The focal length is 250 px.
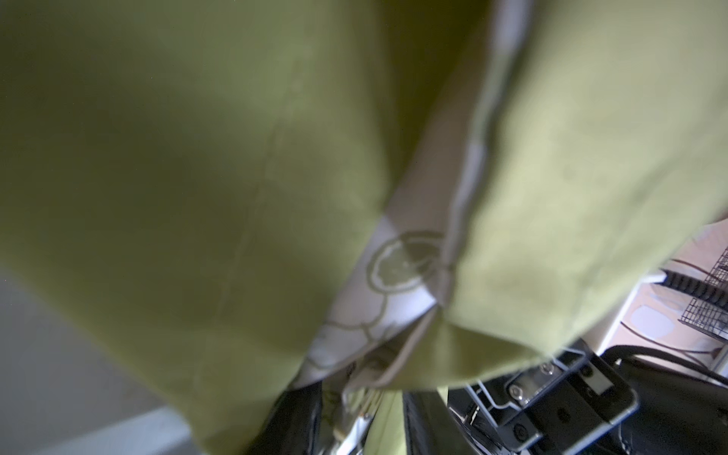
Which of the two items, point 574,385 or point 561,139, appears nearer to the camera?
point 561,139

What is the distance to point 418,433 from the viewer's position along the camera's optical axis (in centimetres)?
7.0

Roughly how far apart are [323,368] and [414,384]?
0.084ft

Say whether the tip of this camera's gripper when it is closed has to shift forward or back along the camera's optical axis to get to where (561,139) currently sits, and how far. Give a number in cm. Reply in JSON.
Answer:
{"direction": "back", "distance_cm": 5.0}

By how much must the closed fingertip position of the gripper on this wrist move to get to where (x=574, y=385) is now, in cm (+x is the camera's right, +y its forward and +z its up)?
(12.9, 6.0, -3.9)

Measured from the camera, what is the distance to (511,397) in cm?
15.3

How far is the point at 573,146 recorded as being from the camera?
0.146 ft

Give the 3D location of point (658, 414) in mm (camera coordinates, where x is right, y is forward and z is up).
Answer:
(187, 161, -111)

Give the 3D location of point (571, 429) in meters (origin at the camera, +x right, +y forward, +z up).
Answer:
(0.122, 0.149, -0.111)

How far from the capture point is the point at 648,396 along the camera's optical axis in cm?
16.5

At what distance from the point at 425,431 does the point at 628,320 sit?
2.606 feet

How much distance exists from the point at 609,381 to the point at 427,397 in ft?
0.500

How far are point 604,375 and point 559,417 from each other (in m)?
0.036

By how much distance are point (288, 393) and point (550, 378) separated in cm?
16.2

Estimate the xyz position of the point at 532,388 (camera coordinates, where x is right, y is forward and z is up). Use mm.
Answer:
(102, 153, -91)

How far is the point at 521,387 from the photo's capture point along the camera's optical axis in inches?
6.06

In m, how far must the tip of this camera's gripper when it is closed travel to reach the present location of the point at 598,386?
0.155

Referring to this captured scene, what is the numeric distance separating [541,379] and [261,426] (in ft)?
0.542

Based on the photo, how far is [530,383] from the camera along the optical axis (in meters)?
0.154

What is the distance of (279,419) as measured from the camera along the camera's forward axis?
66mm

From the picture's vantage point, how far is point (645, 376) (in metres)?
0.170

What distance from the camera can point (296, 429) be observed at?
0.064m
